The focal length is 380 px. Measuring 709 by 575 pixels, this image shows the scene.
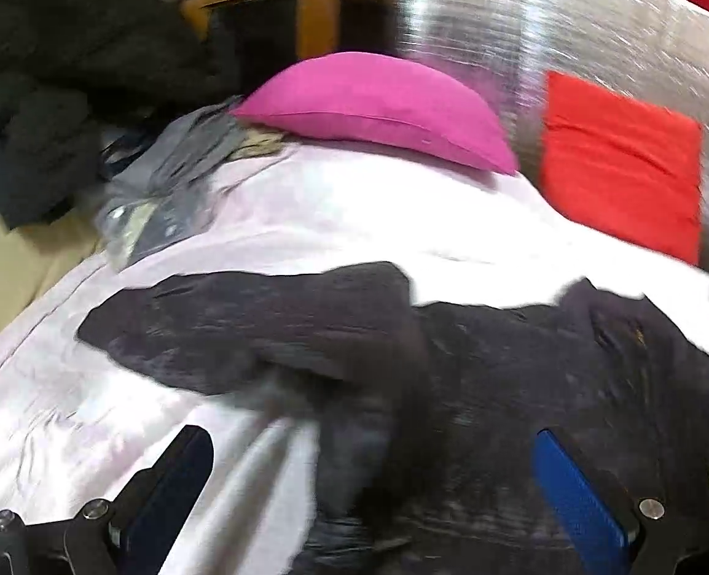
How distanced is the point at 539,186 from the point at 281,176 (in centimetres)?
47.1

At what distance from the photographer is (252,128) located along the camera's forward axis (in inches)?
20.86

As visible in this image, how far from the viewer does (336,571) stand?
0.145 meters

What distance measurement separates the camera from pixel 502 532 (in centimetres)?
17.1

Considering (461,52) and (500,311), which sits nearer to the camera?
(500,311)

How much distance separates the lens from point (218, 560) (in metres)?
0.159

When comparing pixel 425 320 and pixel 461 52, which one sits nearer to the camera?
pixel 425 320

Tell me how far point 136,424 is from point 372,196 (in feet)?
1.260

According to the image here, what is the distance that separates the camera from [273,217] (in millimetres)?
525

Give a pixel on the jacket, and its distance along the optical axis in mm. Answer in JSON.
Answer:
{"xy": [526, 389], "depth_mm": 250}

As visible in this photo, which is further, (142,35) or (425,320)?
(142,35)

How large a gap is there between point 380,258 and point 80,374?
13.68 inches

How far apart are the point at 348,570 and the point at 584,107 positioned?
85.9 centimetres

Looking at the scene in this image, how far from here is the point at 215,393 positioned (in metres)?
0.234

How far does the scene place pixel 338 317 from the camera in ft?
0.690

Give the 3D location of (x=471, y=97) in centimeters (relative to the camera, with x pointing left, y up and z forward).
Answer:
(-18.3, 30.9, 53.1)

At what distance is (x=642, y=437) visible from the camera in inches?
8.03

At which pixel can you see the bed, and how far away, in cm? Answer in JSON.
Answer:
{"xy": [84, 407], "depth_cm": 24.6}

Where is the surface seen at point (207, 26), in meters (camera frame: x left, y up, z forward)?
(0.321, 0.574, 0.630)
